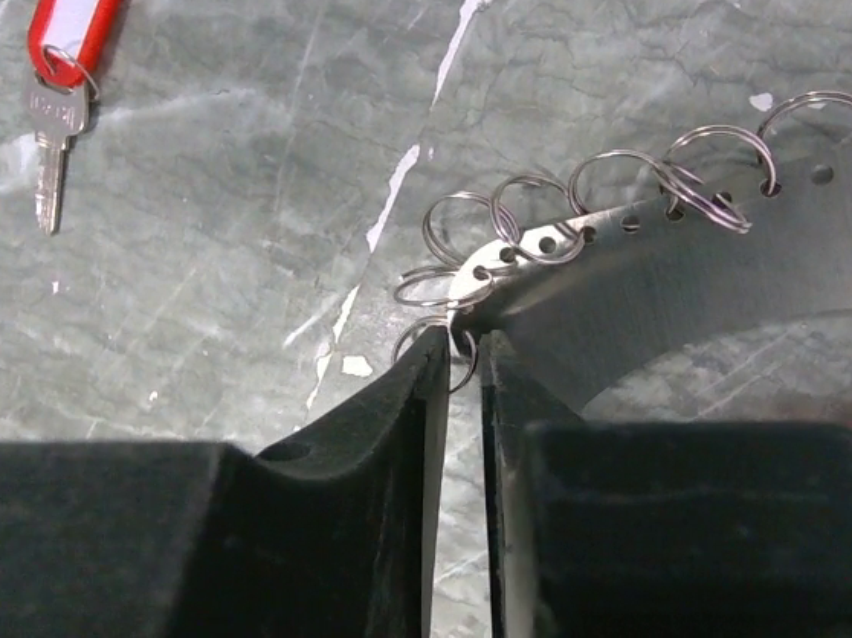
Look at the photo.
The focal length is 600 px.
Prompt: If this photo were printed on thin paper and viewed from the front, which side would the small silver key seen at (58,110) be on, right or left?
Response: Left

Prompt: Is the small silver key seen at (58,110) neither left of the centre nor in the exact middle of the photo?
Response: No

